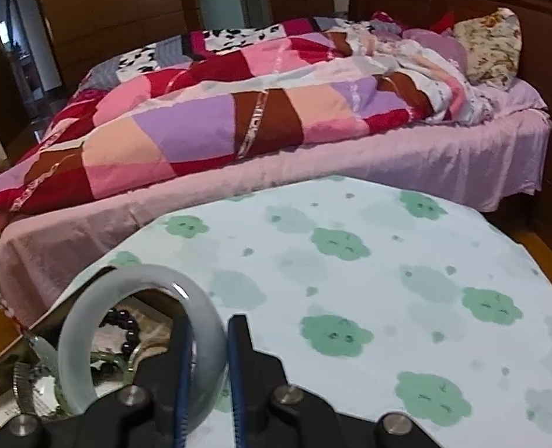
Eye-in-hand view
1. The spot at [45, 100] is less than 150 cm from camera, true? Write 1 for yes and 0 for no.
0
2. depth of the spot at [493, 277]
33.5 cm
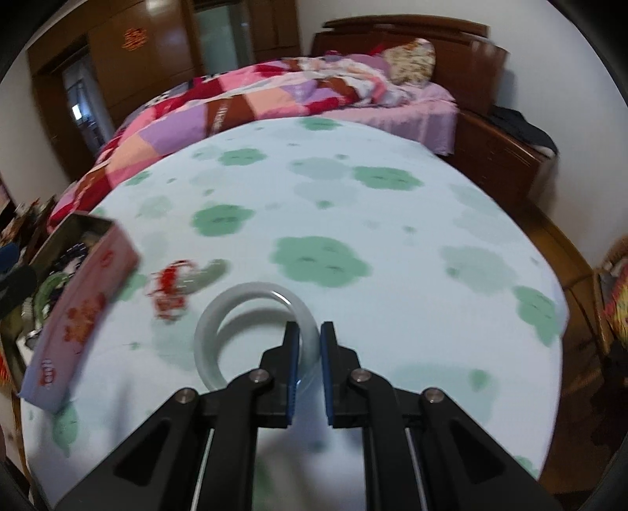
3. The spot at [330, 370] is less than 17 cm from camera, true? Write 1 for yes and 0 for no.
1
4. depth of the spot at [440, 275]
14.9 cm
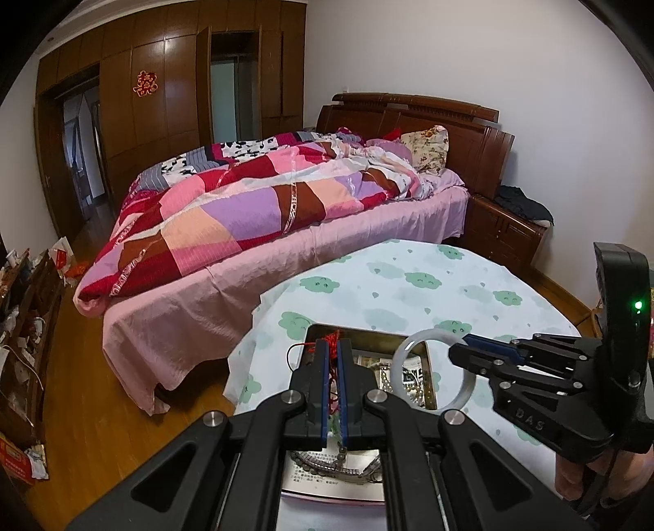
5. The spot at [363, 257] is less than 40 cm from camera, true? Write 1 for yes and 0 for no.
0
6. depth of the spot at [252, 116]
262.9 cm
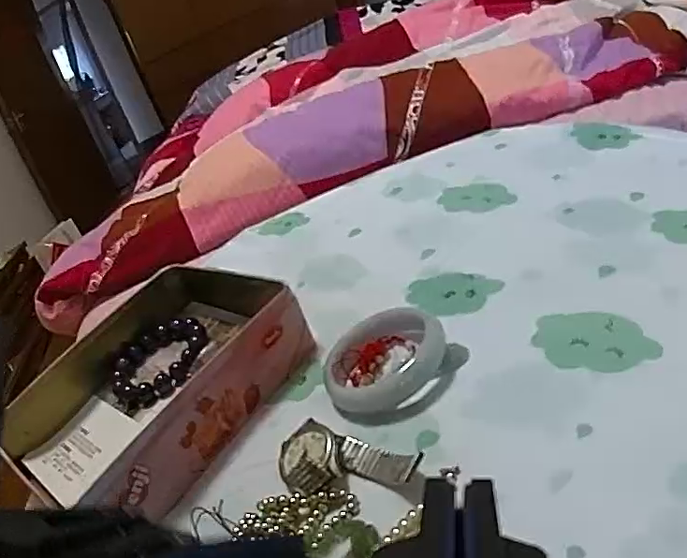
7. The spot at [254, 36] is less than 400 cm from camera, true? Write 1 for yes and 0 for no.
1
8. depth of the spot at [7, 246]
278.3 cm
